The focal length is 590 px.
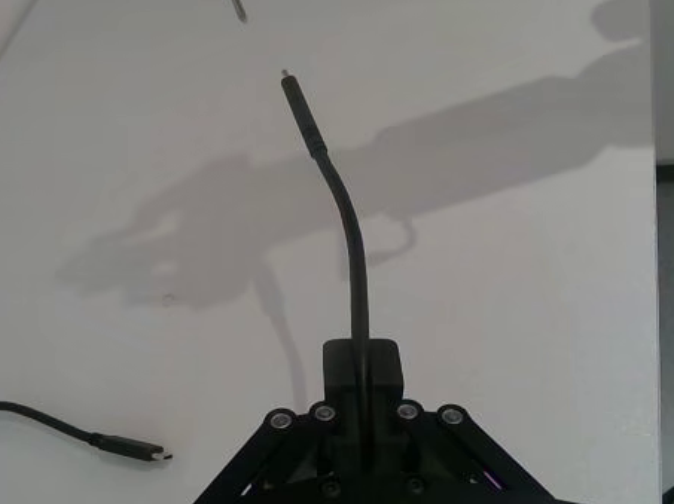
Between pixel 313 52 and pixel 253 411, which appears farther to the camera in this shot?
pixel 313 52

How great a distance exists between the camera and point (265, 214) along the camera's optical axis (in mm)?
324

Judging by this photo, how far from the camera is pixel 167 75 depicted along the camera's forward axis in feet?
1.381

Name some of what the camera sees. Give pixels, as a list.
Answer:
- data cable (353, 256)

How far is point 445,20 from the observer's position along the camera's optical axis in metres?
0.380

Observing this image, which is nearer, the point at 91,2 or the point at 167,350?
the point at 167,350

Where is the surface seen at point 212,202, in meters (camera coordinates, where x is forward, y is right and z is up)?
(0.338, -0.071, 0.028)

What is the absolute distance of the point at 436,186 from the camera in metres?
0.309

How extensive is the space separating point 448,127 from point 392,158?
1.43 inches

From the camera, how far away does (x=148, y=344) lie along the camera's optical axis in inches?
11.55

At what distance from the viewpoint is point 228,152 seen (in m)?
0.359

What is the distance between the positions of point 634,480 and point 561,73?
0.731 feet

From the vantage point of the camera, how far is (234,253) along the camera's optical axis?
0.314 meters

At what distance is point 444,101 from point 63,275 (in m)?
0.238

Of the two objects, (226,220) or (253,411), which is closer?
(253,411)

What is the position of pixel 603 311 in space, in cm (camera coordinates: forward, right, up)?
(25.6, 11.7, -2.6)

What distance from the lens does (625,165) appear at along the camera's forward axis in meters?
0.295

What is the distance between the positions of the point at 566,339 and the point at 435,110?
0.153 metres
